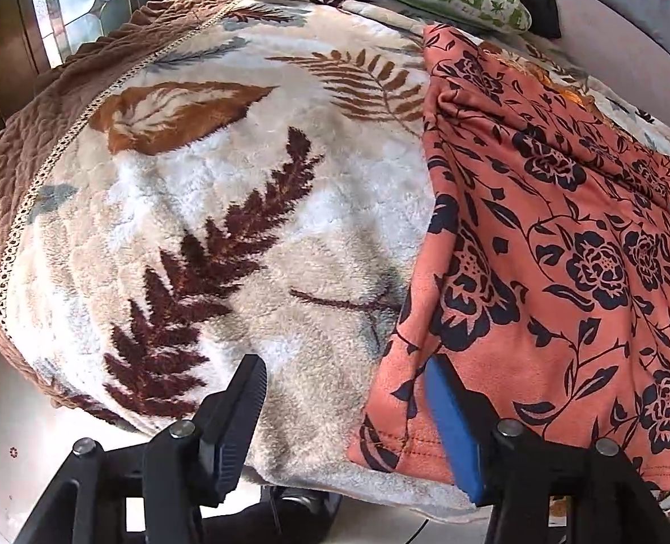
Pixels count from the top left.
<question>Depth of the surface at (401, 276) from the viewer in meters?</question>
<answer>0.192 meters</answer>
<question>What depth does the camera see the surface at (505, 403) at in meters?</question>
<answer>0.157 meters</answer>
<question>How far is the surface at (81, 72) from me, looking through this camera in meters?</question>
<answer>0.256 meters</answer>
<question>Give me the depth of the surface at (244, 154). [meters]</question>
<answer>0.221 meters</answer>
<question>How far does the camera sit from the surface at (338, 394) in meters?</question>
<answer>0.163 meters</answer>
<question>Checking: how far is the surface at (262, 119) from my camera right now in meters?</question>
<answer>0.240 meters</answer>
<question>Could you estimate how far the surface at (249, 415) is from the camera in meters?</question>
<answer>0.094 meters</answer>
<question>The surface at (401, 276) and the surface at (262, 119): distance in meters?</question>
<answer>0.157 meters</answer>
